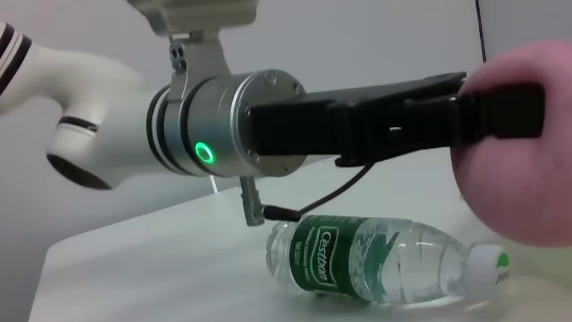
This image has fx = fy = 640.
From the image, the width of the bottle cap seen at (487, 264) is estimated at three centimetres.
The distance from the camera to the bottle cap seen at (487, 264) comes out to forty centimetres.
